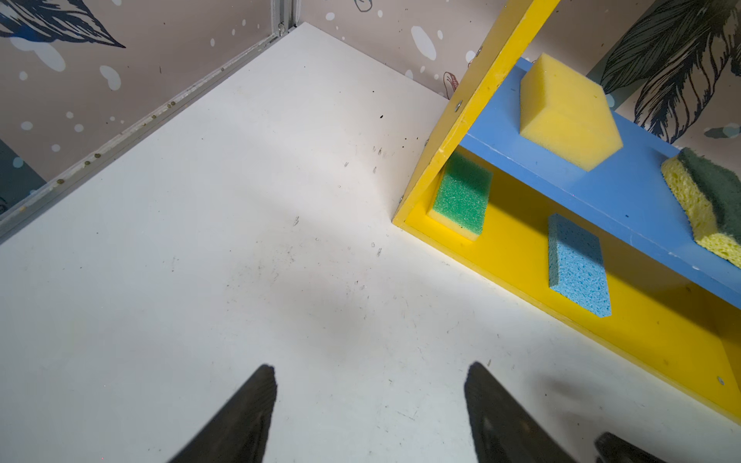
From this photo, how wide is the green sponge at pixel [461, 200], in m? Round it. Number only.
0.07

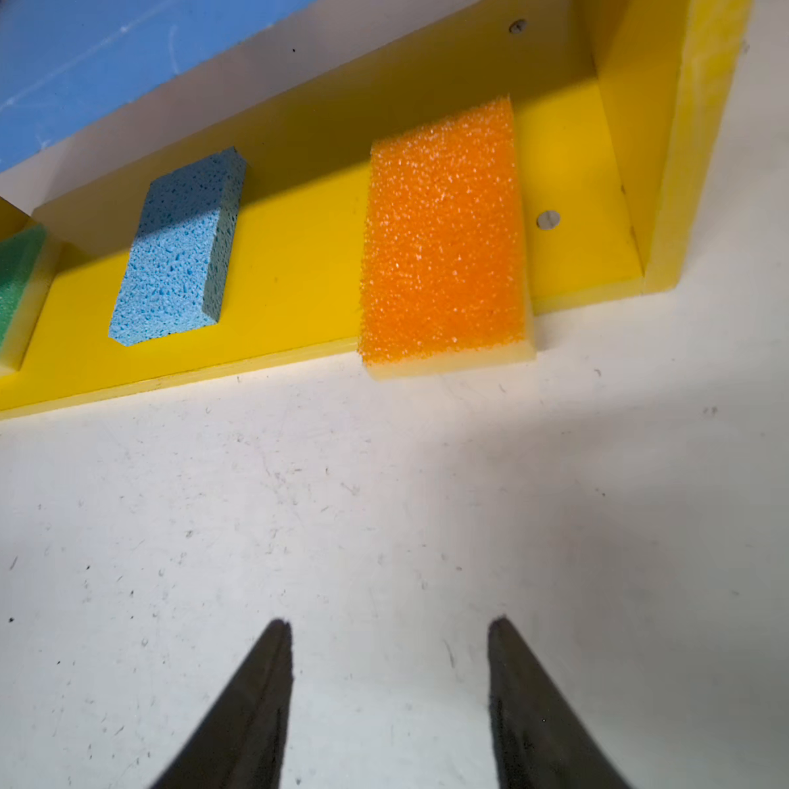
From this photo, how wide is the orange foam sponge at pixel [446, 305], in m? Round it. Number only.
0.07

